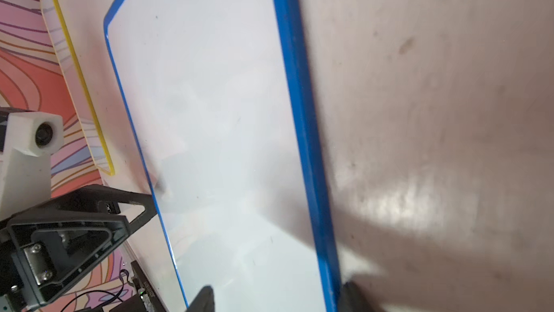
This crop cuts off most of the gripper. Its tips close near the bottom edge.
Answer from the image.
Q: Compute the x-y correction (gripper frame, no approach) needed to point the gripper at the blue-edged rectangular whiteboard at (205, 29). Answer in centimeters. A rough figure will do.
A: left 3, up 8
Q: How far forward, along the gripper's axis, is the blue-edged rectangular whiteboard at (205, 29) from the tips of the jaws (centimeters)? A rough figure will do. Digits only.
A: 6
